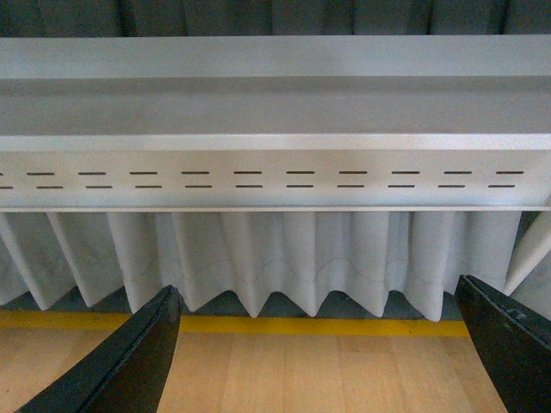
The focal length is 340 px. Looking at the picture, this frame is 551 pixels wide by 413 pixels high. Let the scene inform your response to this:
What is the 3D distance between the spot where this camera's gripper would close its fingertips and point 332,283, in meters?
0.667

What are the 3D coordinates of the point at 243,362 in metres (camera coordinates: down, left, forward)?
(0.316, 0.068, 0.709)

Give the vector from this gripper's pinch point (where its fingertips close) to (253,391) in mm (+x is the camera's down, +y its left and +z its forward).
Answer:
(330, 51, 564)

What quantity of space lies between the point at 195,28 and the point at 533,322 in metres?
0.558

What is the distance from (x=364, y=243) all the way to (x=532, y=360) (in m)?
0.672

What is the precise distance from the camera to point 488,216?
66.7cm

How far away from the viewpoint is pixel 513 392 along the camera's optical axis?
0.259 ft

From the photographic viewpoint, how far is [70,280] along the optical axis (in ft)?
2.656

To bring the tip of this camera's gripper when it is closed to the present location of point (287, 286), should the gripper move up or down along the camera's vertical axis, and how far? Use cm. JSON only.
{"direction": "down", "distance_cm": 14.1}

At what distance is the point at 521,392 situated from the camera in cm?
7.7

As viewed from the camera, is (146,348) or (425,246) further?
(425,246)

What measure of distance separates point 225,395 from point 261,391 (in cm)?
7.0

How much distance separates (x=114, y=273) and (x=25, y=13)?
523 mm

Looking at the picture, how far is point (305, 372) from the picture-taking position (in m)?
0.693

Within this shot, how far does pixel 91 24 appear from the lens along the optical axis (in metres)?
0.497

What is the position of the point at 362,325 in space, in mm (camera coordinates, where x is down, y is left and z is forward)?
(253, -191, 750)

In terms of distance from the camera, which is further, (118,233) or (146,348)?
(118,233)

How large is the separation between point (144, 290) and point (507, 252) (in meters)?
0.753

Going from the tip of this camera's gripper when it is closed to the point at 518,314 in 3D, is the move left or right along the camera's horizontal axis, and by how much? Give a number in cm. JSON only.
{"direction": "right", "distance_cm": 4.8}

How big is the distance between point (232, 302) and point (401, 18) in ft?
2.104

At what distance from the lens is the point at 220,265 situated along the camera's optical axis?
2.534 feet

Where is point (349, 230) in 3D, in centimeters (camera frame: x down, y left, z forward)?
(4.3, -16.3, 75.3)

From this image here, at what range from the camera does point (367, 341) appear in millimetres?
730

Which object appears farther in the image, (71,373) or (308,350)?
(308,350)

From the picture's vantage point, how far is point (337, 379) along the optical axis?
0.683 m
